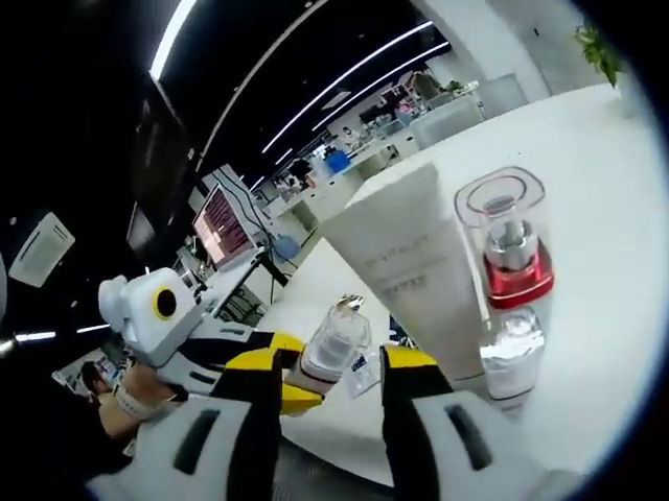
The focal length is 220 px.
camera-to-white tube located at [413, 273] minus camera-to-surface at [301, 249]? Roughly -3.59m.
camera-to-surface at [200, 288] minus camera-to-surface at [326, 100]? Roughly -3.04m.
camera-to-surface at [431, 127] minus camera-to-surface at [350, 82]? Roughly -2.95m.
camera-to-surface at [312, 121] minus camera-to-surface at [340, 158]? Roughly 1.92m.
